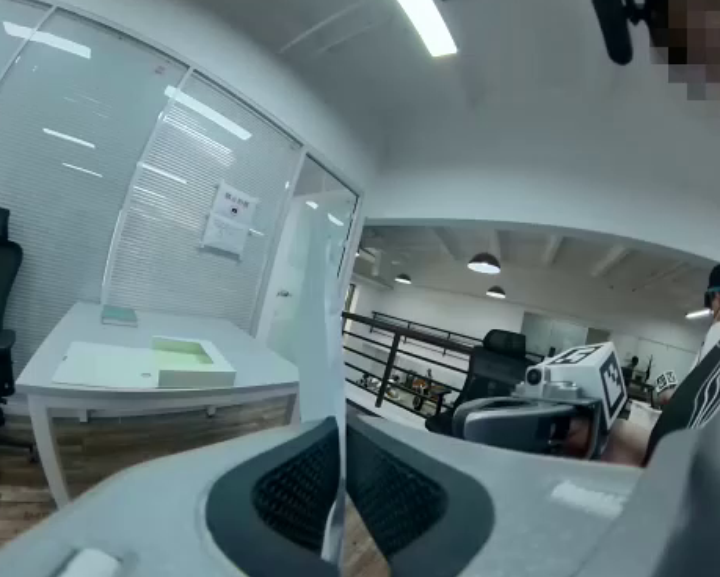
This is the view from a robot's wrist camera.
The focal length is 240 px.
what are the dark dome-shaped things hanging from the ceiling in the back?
pendant lamps
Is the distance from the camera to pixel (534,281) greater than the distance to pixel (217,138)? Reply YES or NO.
YES
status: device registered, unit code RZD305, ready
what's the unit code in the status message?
the unit code is RZD305.
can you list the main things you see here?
table, open box, office chairs, glass wall with blinds, railing, hanging lamps, gripper, part of a person
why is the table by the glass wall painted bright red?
it isn't red, it's white
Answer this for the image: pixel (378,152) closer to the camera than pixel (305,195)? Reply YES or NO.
NO
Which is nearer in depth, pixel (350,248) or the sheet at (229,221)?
sheet at (229,221)
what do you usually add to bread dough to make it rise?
yeast
